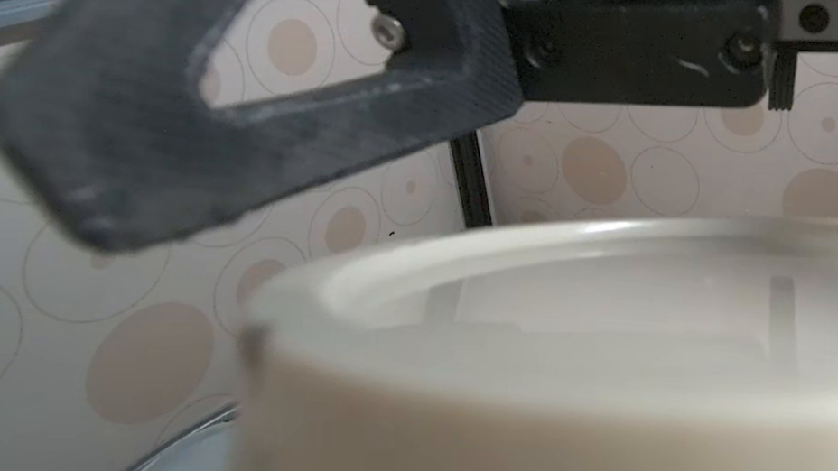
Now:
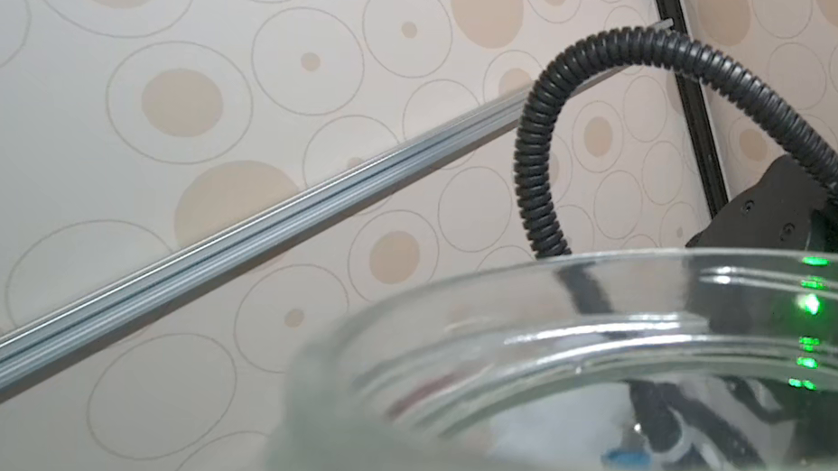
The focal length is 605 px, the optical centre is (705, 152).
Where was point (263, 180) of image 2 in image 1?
out of view
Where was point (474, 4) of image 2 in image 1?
out of view
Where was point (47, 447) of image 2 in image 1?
out of view
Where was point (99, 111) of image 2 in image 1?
out of view
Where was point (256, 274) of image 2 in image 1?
out of view
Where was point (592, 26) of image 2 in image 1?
out of view
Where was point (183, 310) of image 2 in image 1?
out of view
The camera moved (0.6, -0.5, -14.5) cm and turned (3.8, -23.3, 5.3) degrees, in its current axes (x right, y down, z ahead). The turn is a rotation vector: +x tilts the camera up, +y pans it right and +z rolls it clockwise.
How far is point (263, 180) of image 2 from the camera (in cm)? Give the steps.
In image 1: out of view, so can't triangulate
Estimated depth ≈ 60.8 cm
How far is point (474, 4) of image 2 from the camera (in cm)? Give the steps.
In image 1: out of view, so can't triangulate
Estimated depth ≈ 78.3 cm
